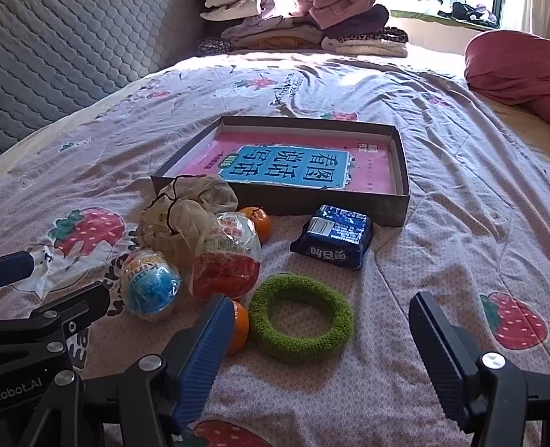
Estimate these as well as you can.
The distance between the lens and pixel (437, 60) is 1143 mm.
From where the picture was taken, pixel (194, 373) is about 79 mm away.
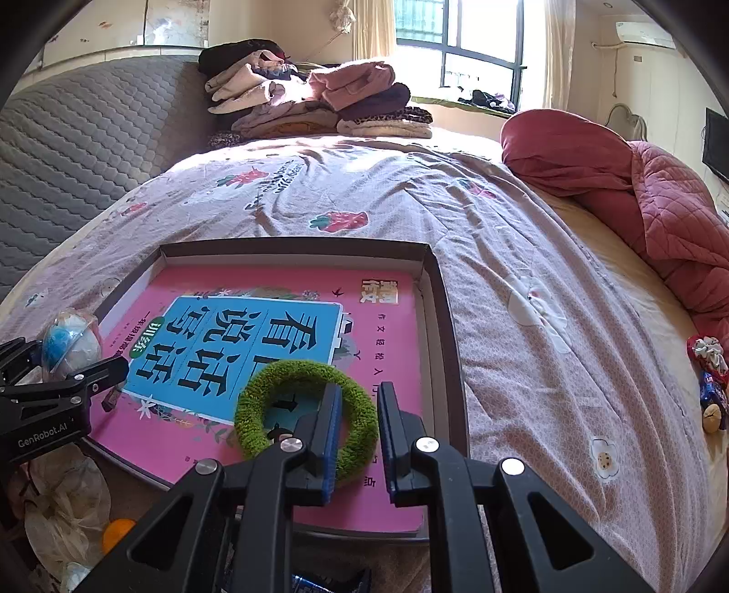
The distance between the lens and pixel (570, 143) is 429 mm.
From where the picture was taken, pixel (584, 365) is about 172 mm away.
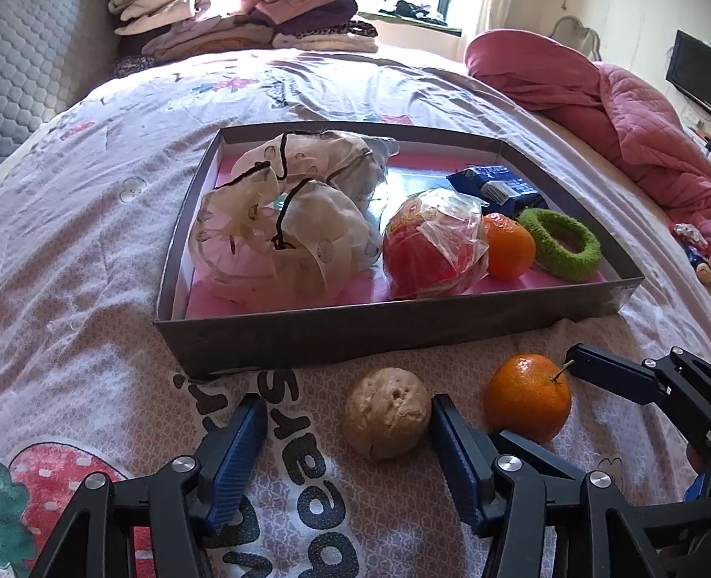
The distance between the lens and pixel (343, 295) is 162 mm.
From where the picture was taken, pixel (141, 130) is about 305 mm away.
